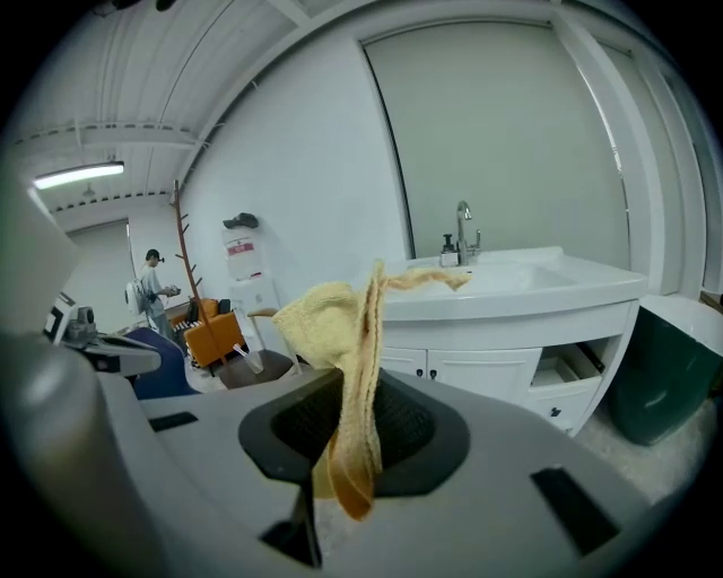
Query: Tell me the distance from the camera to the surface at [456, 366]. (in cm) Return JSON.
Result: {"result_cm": 38}
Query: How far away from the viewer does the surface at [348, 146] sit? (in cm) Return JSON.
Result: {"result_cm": 78}
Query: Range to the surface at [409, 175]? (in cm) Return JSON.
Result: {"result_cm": 81}
